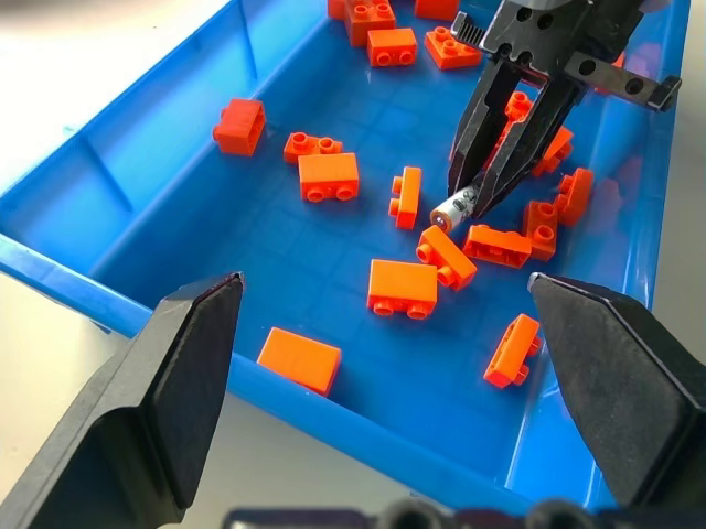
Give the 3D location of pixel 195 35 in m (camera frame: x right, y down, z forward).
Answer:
(-0.075, -0.110, 0.206)

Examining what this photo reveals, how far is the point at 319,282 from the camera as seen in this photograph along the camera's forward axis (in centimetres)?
20.5

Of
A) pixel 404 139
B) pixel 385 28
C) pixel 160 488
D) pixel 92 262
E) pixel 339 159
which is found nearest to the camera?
pixel 160 488

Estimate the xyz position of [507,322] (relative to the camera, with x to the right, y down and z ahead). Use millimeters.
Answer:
(71, 26, 200)

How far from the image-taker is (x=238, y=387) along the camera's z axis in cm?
12.5

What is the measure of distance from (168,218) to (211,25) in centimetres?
9.8

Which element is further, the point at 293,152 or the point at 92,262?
the point at 293,152

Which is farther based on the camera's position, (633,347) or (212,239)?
(212,239)

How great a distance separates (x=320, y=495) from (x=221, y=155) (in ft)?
0.581

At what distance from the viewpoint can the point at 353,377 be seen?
182 millimetres

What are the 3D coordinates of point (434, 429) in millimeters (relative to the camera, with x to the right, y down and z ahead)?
(32, 65, 172)

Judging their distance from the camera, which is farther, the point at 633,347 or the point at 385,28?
the point at 385,28

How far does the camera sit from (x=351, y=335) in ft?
0.629

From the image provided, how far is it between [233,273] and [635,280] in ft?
0.439

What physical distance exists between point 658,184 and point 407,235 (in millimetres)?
107

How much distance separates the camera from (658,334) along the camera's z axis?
0.221 feet

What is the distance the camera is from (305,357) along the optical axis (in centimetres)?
17.0

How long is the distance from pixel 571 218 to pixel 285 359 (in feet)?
0.525

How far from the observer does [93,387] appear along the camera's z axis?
61 mm

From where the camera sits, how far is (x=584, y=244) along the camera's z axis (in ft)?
0.675

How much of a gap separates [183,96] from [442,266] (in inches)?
5.87

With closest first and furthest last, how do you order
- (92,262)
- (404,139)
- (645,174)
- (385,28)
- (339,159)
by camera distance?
1. (645,174)
2. (92,262)
3. (339,159)
4. (404,139)
5. (385,28)

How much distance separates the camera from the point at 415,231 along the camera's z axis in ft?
0.727
